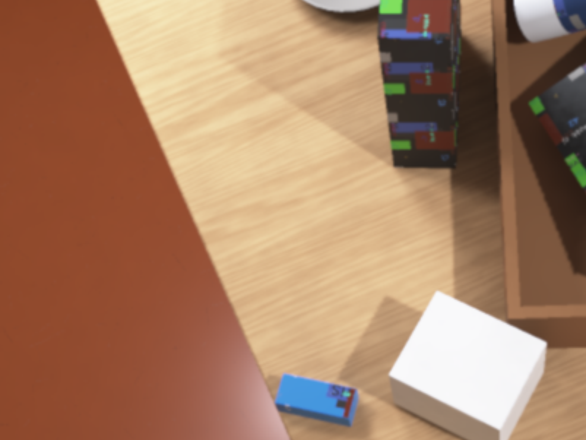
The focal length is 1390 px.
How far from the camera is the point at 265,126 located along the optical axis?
4.597 ft

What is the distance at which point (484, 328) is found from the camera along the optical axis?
1195 mm

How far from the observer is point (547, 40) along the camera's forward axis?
4.599 ft

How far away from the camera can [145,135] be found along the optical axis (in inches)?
98.93

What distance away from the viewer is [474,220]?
1.326 meters

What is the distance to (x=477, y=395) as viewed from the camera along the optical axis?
116.9cm

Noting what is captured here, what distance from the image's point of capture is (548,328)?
1.214 metres
